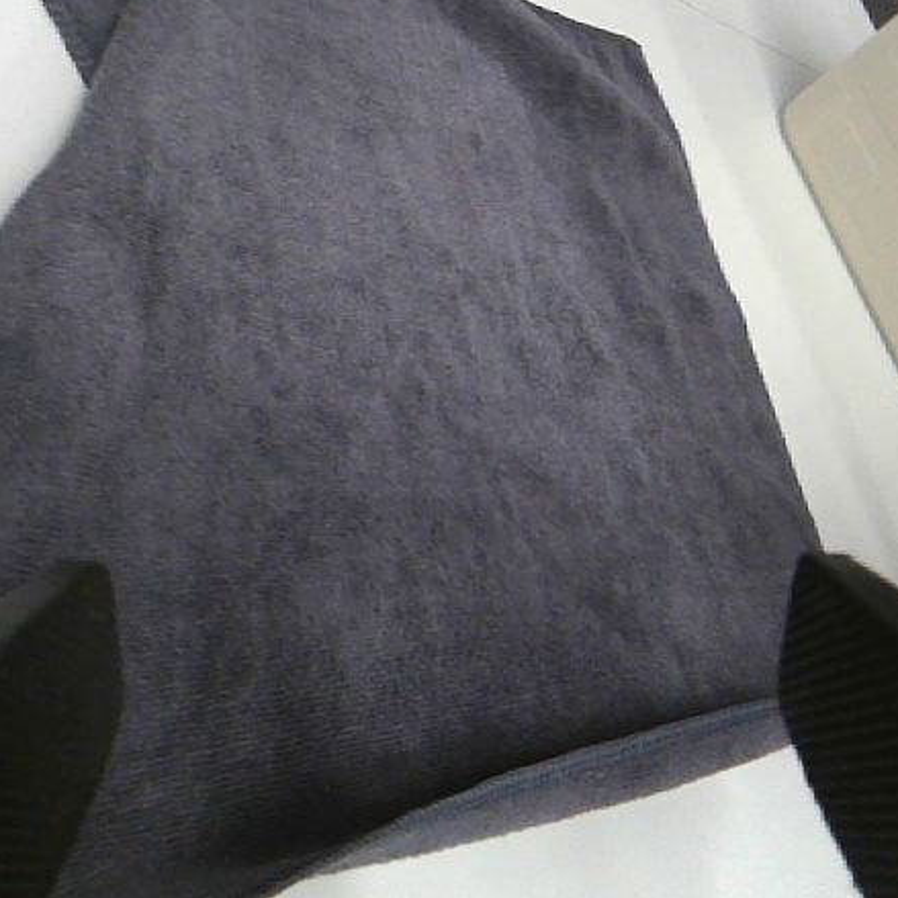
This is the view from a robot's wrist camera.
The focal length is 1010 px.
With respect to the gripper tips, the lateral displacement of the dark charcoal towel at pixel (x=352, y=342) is 2.5 cm to the left.
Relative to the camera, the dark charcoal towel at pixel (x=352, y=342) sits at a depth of 28.6 cm.
